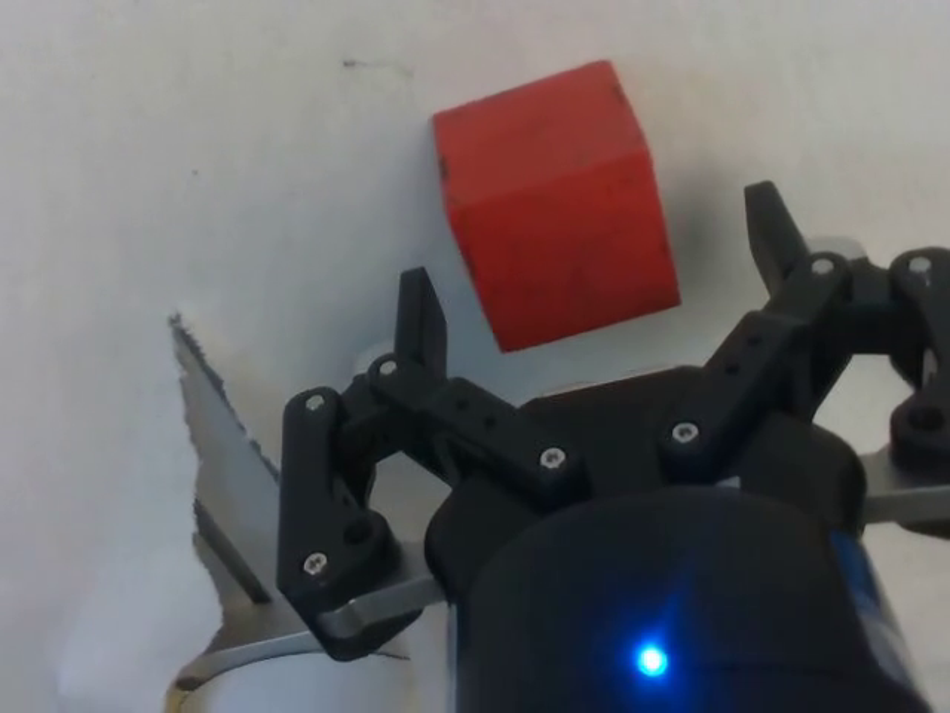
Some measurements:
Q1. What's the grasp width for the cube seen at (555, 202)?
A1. Roughly 4.8 cm.

